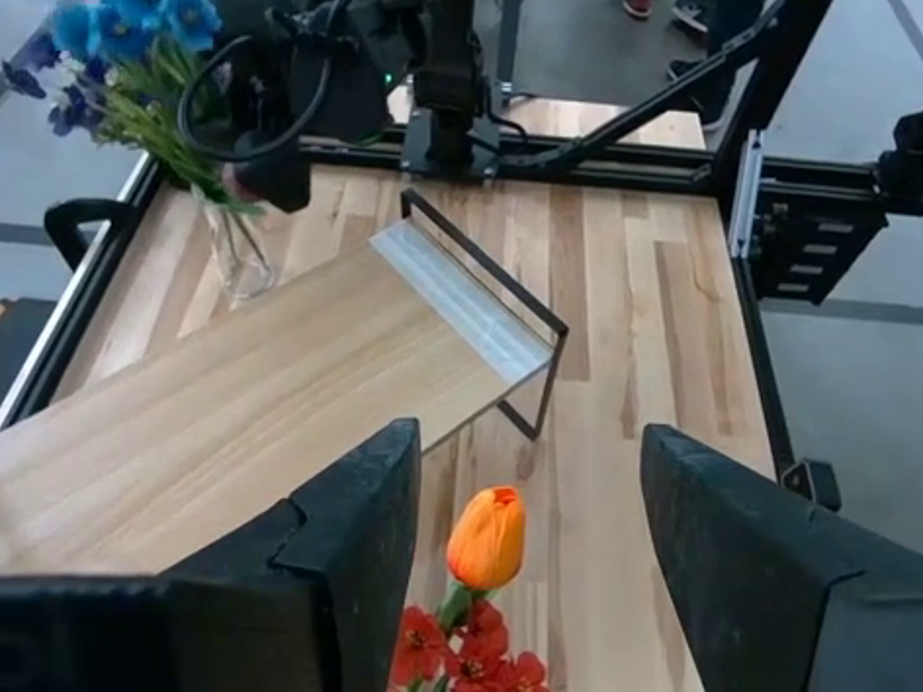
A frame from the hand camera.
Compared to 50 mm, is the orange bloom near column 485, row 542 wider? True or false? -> false
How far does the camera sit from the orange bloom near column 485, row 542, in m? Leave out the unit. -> 0.266
